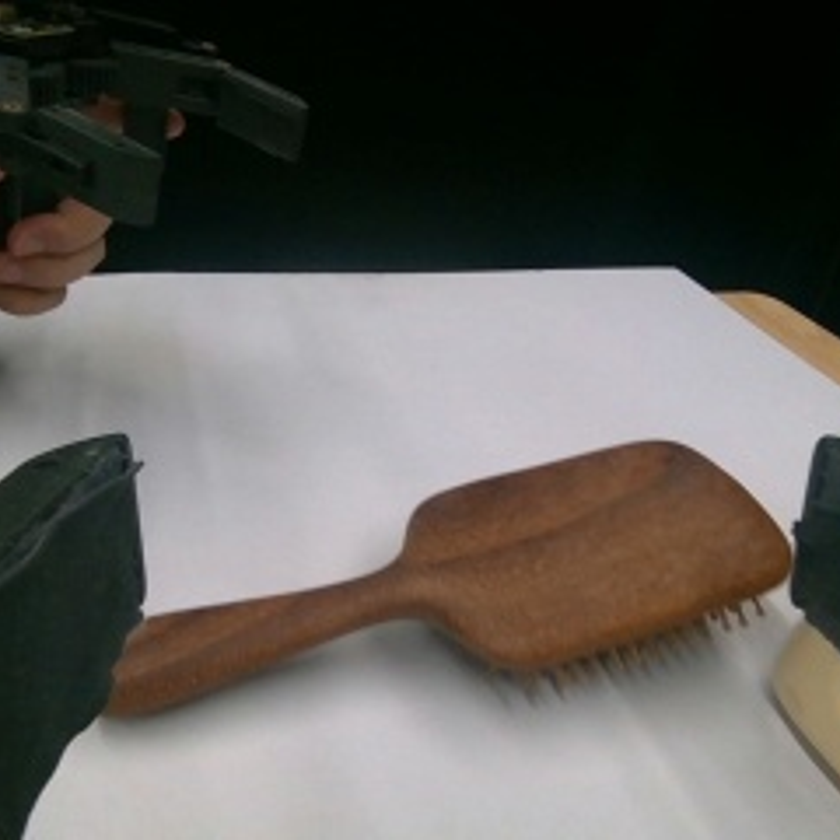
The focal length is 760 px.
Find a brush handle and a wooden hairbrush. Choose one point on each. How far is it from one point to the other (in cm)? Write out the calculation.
Brush handle: at (194, 649), depth ≈ 22.4 cm
Wooden hairbrush: at (579, 554), depth ≈ 24.9 cm
Difference in the image plane ≈ 12.2 cm
Depth difference = 24.9 - 22.4 = 2.5 cm
Total distance = sqrt(difference in the image plane^2 + depth difference^2) = sqrt(12.2^2 + 2.5^2) = 12.5 cm
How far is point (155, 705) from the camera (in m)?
0.221
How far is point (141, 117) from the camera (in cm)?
29.7
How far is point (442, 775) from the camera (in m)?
0.227
